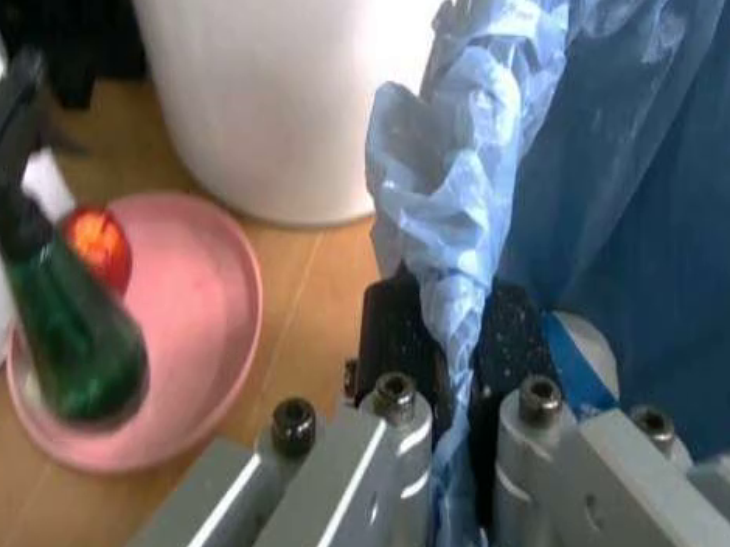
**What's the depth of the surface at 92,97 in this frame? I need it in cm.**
60.0 centimetres

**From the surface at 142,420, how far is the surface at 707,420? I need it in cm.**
41.5 centimetres

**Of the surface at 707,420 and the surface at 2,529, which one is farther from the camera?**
the surface at 2,529

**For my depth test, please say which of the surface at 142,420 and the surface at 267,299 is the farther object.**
the surface at 267,299

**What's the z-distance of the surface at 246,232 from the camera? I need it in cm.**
54.2 centimetres

